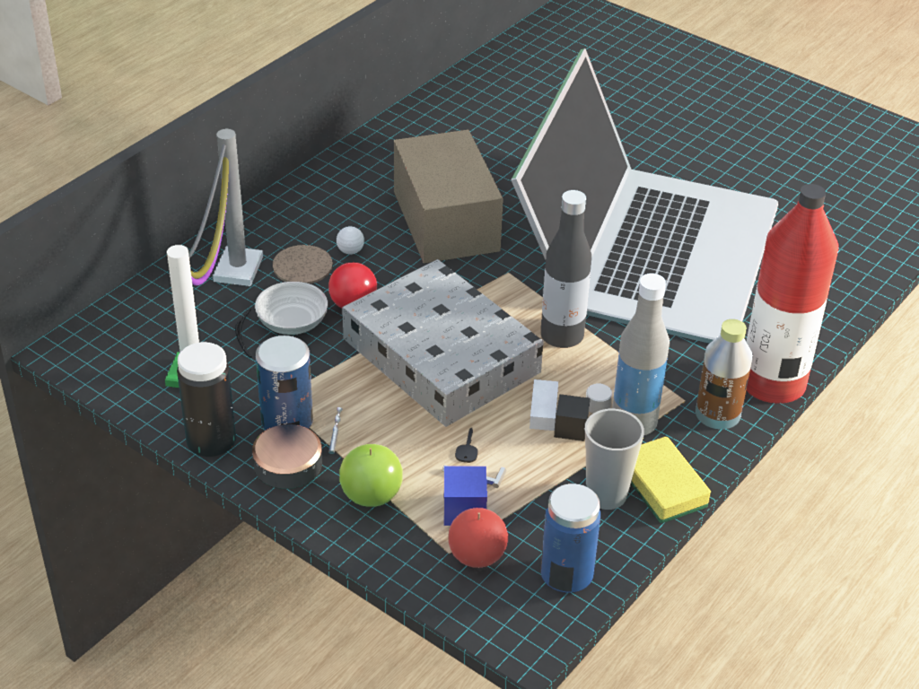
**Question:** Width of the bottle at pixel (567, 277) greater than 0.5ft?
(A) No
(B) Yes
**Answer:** (A) No

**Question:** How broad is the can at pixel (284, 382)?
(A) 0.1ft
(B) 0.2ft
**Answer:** (B) 0.2ft

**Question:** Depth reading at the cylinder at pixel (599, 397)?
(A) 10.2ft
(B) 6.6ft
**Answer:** (B) 6.6ft

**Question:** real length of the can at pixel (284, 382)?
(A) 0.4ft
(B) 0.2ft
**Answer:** (A) 0.4ft

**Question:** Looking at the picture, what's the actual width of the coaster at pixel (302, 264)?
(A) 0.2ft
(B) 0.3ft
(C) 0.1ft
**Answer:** (B) 0.3ft

